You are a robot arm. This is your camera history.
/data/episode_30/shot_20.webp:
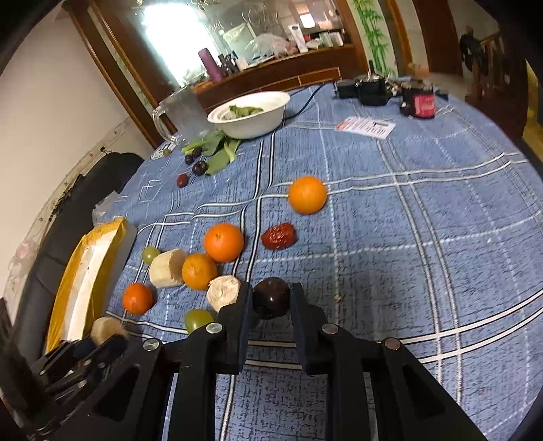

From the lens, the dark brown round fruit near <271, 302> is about 11.4 centimeters away.
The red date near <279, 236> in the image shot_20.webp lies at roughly 16.8 centimeters from the camera.
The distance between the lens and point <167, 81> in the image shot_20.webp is 104.2 centimeters.
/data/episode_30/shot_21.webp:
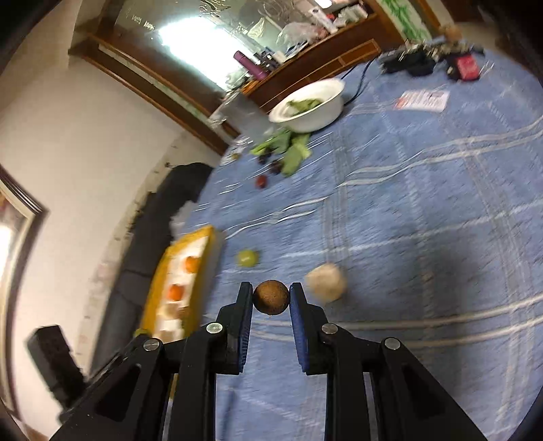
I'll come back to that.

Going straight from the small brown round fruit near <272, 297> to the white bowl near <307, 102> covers 36.0 centimeters.
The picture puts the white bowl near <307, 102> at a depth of 32.7 centimeters.
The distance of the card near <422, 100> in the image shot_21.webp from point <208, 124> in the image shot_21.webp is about 161.4 centimeters.
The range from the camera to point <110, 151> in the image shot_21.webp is 114.3 centimeters.
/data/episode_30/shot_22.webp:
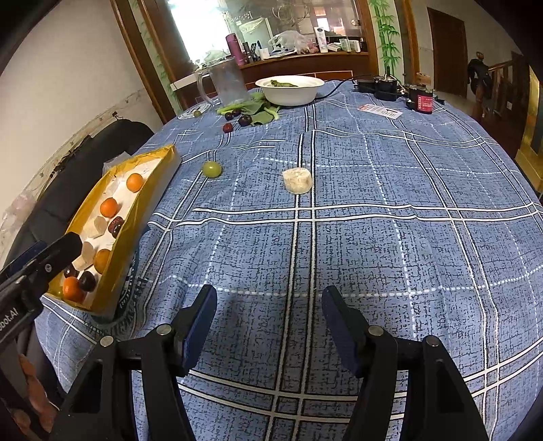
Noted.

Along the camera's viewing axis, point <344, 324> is 7.8 centimeters out.
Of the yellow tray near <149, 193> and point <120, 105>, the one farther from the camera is point <120, 105>.
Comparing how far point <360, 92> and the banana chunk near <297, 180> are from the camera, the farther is point <360, 92>.
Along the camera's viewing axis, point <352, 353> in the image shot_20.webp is 6.3 centimeters out.
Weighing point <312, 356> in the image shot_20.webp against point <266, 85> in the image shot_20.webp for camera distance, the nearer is point <312, 356> in the image shot_20.webp.
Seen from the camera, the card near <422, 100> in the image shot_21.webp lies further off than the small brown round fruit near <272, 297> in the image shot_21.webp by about 7.0 centimeters.
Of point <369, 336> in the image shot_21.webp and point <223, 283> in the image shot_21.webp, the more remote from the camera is point <223, 283> in the image shot_21.webp.
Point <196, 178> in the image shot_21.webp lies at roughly 136.8 centimeters from the camera.
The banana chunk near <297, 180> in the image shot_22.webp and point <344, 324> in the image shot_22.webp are 15.5 centimeters apart.
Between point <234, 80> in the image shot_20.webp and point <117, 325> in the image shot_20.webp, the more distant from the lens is point <234, 80> in the image shot_20.webp.
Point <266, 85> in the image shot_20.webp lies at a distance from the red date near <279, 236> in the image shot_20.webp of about 99.1 centimeters.
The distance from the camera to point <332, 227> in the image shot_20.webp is 17.1 centimeters.
